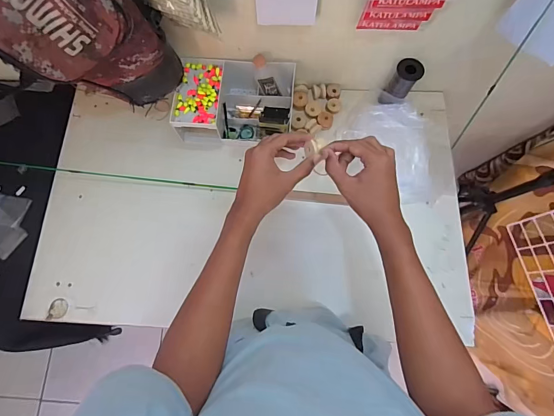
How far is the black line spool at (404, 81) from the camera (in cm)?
68.6
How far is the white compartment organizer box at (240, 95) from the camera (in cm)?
71.9
